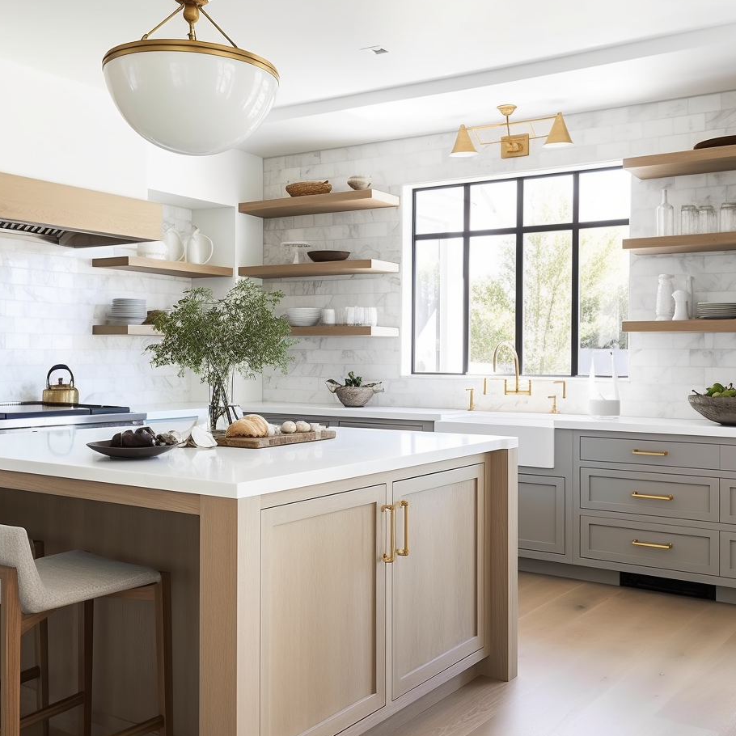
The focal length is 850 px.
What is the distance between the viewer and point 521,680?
3.16 metres

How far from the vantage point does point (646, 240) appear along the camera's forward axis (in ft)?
15.6

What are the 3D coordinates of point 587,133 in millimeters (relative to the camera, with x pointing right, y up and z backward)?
(1358, 1449, -5313)

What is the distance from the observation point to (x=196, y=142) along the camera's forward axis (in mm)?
2266

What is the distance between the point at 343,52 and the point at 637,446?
2.58m

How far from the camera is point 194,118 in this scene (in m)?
2.17

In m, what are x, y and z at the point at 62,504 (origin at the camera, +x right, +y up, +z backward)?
(-0.98, -0.44, -2.72)

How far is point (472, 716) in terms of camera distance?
2.84 metres

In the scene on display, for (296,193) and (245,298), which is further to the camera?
(296,193)

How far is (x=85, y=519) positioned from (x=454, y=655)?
1317mm

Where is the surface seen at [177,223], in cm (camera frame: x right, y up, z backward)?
(-140, 106, -627)

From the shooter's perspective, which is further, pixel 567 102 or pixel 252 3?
pixel 567 102

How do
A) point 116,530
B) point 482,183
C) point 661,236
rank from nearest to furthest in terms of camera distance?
point 116,530, point 661,236, point 482,183

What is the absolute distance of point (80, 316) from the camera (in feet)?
18.0

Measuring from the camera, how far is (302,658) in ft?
7.29

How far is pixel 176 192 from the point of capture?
228 inches

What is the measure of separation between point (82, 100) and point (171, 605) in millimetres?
3470

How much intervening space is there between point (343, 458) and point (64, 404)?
2974 mm

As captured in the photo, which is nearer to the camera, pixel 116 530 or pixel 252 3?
pixel 116 530

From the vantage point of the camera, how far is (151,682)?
8.24 feet

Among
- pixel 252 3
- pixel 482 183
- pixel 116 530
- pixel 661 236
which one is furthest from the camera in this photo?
pixel 482 183

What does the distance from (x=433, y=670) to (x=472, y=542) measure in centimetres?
47

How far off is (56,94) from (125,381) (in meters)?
1.96
